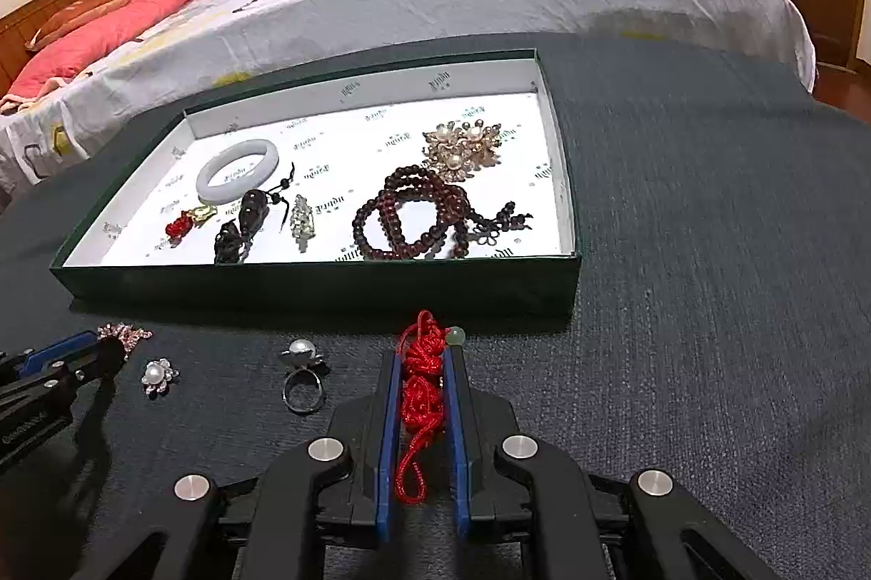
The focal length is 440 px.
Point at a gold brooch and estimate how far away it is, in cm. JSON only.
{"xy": [462, 149], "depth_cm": 24.9}
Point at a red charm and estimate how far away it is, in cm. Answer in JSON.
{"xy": [423, 406], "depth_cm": 10.9}
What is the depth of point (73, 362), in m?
0.159
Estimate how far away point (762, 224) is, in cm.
18.1
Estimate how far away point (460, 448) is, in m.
0.075
